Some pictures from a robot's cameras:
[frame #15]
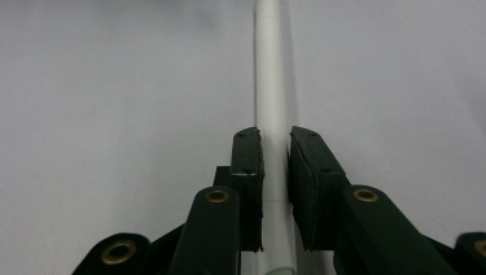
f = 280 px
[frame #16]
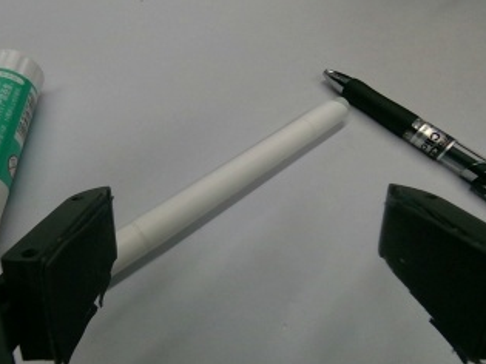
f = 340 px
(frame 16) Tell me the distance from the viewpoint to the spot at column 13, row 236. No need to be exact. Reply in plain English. The distance from the camera to the spot at column 13, row 236 is 123 mm.
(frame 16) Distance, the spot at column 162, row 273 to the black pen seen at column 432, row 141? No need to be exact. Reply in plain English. Between the spot at column 162, row 273 and the black pen seen at column 432, row 141, the distance is 136 mm.
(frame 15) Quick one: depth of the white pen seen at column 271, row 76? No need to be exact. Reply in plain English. The white pen seen at column 271, row 76 is at a depth of 130 mm.
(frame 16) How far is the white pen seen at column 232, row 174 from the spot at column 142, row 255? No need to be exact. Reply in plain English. The estimated distance from the spot at column 142, row 255 to the white pen seen at column 232, row 174 is 48 mm.
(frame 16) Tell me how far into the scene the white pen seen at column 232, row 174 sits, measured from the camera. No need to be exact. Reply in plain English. The white pen seen at column 232, row 174 sits 140 mm from the camera.
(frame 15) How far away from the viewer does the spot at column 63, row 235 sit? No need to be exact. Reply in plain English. The spot at column 63, row 235 lies at roughly 108 mm from the camera.
